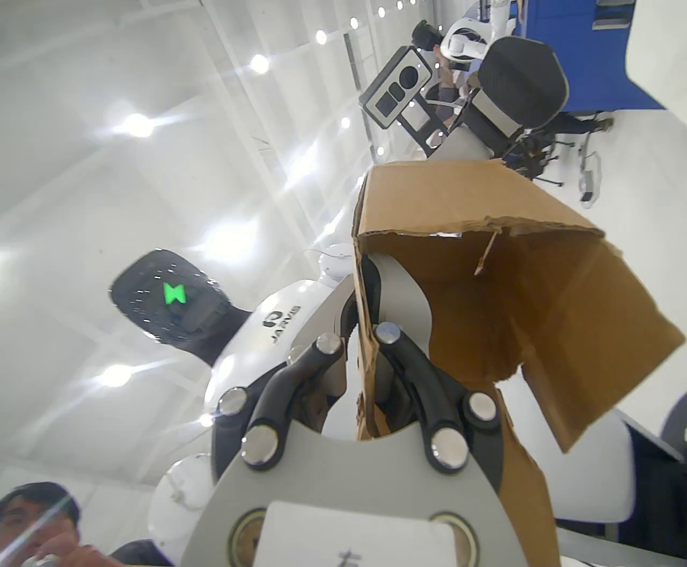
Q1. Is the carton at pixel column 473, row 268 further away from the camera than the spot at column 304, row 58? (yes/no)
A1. no

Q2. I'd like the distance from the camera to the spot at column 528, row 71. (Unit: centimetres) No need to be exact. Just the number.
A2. 15

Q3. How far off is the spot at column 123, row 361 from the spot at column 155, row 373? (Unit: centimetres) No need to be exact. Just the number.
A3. 45

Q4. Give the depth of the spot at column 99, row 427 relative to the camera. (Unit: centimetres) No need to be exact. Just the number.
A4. 289

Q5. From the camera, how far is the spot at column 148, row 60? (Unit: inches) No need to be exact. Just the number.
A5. 112

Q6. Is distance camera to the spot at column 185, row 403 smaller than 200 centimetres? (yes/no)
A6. no

